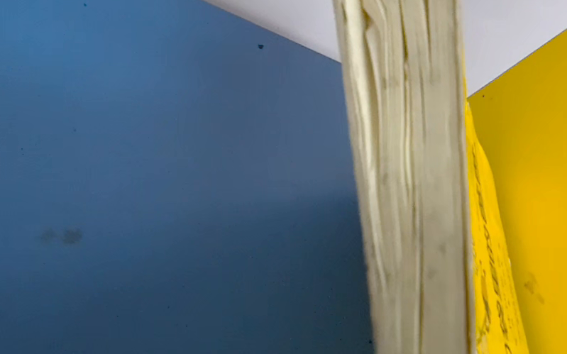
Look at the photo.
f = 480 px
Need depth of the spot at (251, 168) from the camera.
~204 mm.
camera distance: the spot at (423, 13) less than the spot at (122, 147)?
Yes.
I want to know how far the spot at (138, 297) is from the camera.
~162 mm.
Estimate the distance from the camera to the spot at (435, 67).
~70 mm.
